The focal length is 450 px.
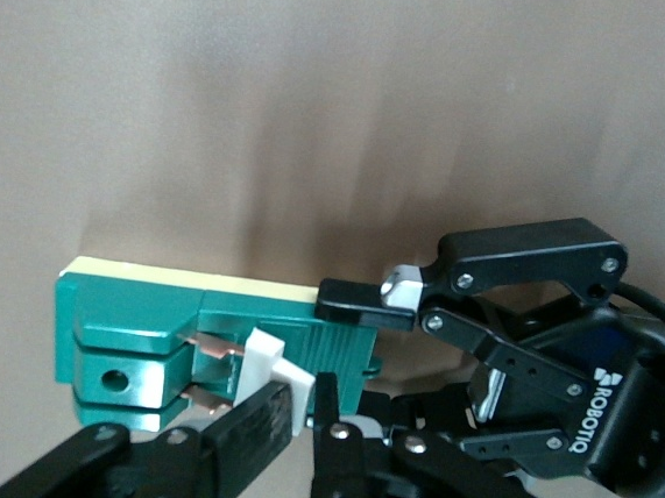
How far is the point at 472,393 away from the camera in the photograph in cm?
19.1

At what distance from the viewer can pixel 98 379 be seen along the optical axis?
0.145 meters

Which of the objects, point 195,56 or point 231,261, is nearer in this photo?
point 195,56

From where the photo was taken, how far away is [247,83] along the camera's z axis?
0.527 ft

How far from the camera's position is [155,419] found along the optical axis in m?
0.154

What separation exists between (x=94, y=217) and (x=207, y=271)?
0.158 feet

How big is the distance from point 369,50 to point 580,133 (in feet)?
0.303

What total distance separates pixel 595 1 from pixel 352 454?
176 millimetres

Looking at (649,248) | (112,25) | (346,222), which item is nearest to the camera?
(112,25)

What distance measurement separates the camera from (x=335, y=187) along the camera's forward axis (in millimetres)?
179

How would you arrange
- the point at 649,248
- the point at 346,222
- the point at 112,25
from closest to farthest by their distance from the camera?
the point at 112,25
the point at 346,222
the point at 649,248

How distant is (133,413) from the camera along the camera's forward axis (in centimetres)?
15.2

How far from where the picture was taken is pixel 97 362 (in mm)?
143

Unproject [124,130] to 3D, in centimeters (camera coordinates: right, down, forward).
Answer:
(-7.6, -4.3, 16.2)

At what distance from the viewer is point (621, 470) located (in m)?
0.174

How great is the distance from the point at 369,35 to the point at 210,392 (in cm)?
14.3

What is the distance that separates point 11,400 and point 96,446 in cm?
13.2

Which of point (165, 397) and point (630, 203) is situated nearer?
point (165, 397)

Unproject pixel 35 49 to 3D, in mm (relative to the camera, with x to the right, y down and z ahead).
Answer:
(-101, -68, 149)

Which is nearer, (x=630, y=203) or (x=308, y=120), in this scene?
(x=308, y=120)

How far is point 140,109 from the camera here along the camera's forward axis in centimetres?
16.0

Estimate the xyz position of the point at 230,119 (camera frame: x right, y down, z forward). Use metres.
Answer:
(-0.038, -0.048, 0.165)

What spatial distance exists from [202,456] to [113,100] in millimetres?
124
